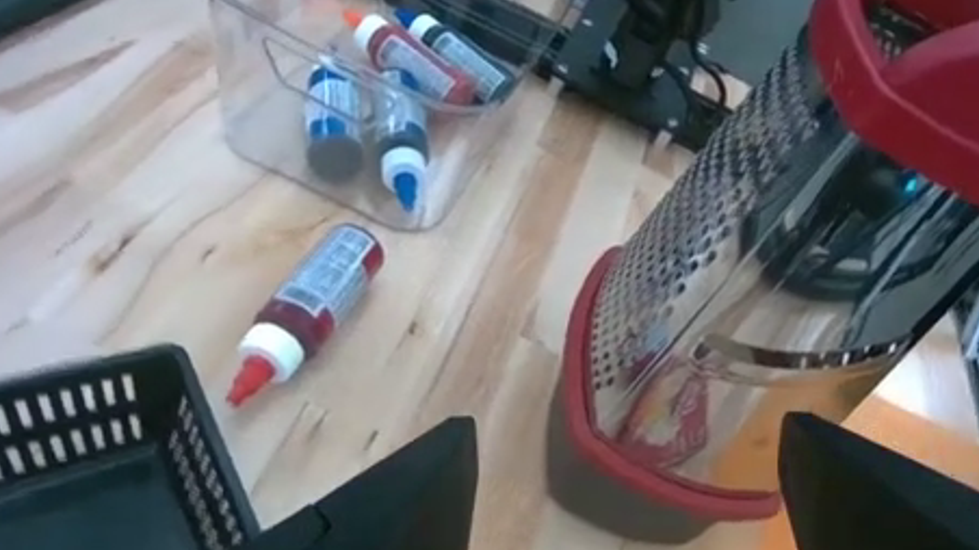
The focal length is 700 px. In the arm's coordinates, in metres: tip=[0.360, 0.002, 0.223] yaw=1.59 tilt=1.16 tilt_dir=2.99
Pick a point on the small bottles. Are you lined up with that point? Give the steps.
Small bottles: pixel (312, 297)
Where the gripper would land if lowered straight down: below the image
Offset right in the image ≈ -0.079 m
Offset up in the image ≈ 0.191 m
Image right, in the arm's axes = (cos(yaw), sin(yaw)) = (cos(1.59), sin(1.59)) = (-0.019, 1.000)
Image up, in the arm's axes = (-sin(yaw), cos(yaw)) = (-1.000, -0.019)
Move = offset right × image right + offset up × image up = -0.079 × (-0.019, 1.000) + 0.191 × (-1.000, -0.019) = (-0.189, -0.083) m
Goal = tip + move = (0.360, 0.002) + (-0.189, -0.083) = (0.171, -0.081) m
Length of the move = √((-0.189)² + (-0.083)²) = 0.206 m
Lined up (within 0.02 m)? 0.206 ≥ 0.02, so no
